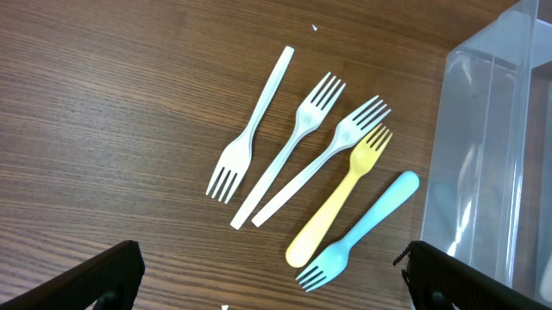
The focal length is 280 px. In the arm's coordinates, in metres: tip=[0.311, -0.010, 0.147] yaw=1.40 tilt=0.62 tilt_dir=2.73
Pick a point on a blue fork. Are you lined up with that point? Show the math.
Blue fork: pixel (329, 263)
Going straight down, the gripper lands at: (244, 218)
Offset right in the picture ≈ 0.075 m
Offset up in the picture ≈ -0.039 m
Picture right, in the arm's axes = (cos(yaw), sin(yaw)) = (cos(1.40), sin(1.40)) = (0.170, 0.985)
Picture up, in the arm's axes = (-sin(yaw), cos(yaw)) = (-0.985, 0.170)
Move = offset right * picture right + offset up * picture up = 0.075 * (0.170, 0.985) + (-0.039) * (-0.985, 0.170) = (0.051, 0.067) m
New position = tip + move = (0.311, -0.010) + (0.051, 0.067) = (0.362, 0.057) m
Distance to move = sqrt(0.051^2 + 0.067^2) = 0.084 m
Lined up (within 0.02 m)? 0.084 >= 0.02, so no
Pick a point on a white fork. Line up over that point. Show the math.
White fork: pixel (313, 110)
Going straight down, the gripper lands at: (244, 218)
Offset right in the picture ≈ 0.064 m
Offset up in the picture ≈ 0.103 m
Picture right, in the arm's axes = (cos(yaw), sin(yaw)) = (cos(1.40), sin(1.40)) = (0.170, 0.985)
Picture up, in the arm's axes = (-sin(yaw), cos(yaw)) = (-0.985, 0.170)
Move = offset right * picture right + offset up * picture up = 0.064 * (0.170, 0.985) + 0.103 * (-0.985, 0.170) = (-0.091, 0.081) m
New position = tip + move = (0.311, -0.010) + (-0.091, 0.081) = (0.220, 0.071) m
Distance to move = sqrt((-0.091)^2 + 0.081^2) = 0.122 m
Lined up to begin with (within 0.02 m)? 0.122 >= 0.02, so no
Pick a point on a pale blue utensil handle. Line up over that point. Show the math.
Pale blue utensil handle: pixel (405, 185)
Going straight down, the gripper lands at: (244, 218)
Offset right in the picture ≈ 0.158 m
Offset up in the picture ≈ 0.032 m
Picture right, in the arm's axes = (cos(yaw), sin(yaw)) = (cos(1.40), sin(1.40)) = (0.170, 0.985)
Picture up, in the arm's axes = (-sin(yaw), cos(yaw)) = (-0.985, 0.170)
Move = offset right * picture right + offset up * picture up = 0.158 * (0.170, 0.985) + 0.032 * (-0.985, 0.170) = (-0.005, 0.161) m
New position = tip + move = (0.311, -0.010) + (-0.005, 0.161) = (0.306, 0.151) m
Distance to move = sqrt((-0.005)^2 + 0.161^2) = 0.161 m
Lined up to begin with (within 0.02 m)? 0.161 >= 0.02, so no
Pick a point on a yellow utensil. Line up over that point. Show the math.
Yellow utensil: pixel (371, 146)
Going straight down, the gripper lands at: (244, 218)
Offset right in the picture ≈ 0.125 m
Offset up in the picture ≈ 0.070 m
Picture right, in the arm's axes = (cos(yaw), sin(yaw)) = (cos(1.40), sin(1.40)) = (0.170, 0.985)
Picture up, in the arm's axes = (-sin(yaw), cos(yaw)) = (-0.985, 0.170)
Move = offset right * picture right + offset up * picture up = 0.125 * (0.170, 0.985) + 0.070 * (-0.985, 0.170) = (-0.048, 0.135) m
New position = tip + move = (0.311, -0.010) + (-0.048, 0.135) = (0.263, 0.125) m
Distance to move = sqrt((-0.048)^2 + 0.135^2) = 0.143 m
Lined up to begin with (within 0.02 m)? 0.143 >= 0.02, so no
